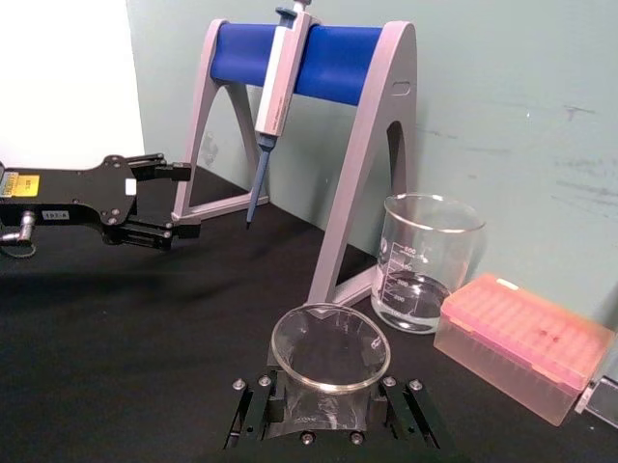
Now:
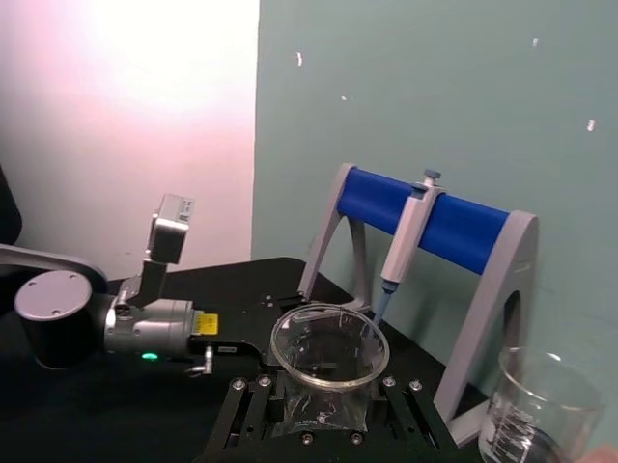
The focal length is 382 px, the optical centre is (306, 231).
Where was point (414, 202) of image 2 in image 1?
[283, 31]
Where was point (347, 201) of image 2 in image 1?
[221, 63]
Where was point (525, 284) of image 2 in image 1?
[407, 115]
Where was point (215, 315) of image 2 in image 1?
[36, 177]
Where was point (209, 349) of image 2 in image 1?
[27, 214]
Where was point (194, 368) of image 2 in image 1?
[5, 237]
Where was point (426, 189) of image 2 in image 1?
[295, 15]
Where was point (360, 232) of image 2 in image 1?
[245, 108]
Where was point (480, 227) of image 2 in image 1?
[355, 52]
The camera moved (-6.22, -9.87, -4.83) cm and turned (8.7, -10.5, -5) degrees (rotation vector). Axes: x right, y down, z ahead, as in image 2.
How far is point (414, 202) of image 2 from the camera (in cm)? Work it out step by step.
Match in image 1: (283, 31)
Lens distortion: small
Without the rotation = (283, 31) rotated by (-8.7, 10.5, 5) degrees = (367, 100)
Shift in y = 100 - 202 = -102 px
Pixels from centre = 100 - 231 = -131 px
Depth = (focal length × move down - pixels from centre × move ahead) / shift = (382 × (-9.87) - (-131) × (-4.83)) / (-102) = (-3770.34 - 632.73) / (-102) = -4403.07 / (-102) = 43.2 cm
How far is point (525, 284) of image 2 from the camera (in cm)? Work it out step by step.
Match in image 1: (407, 115)
Lens distortion: small
Without the rotation = (407, 115) rotated by (-8.7, 10.5, 5) degrees = (490, 183)
Shift in y = 183 - 284 = -101 px
Pixels from centre = 183 - 231 = -48 px
Depth = (focal length × move down - pixels from centre × move ahead) / shift = (382 × (-9.87) - (-48) × (-4.83)) / (-101) = (-3770.34 - 231.84) / (-101) = -4002.18 / (-101) = 39.6 cm
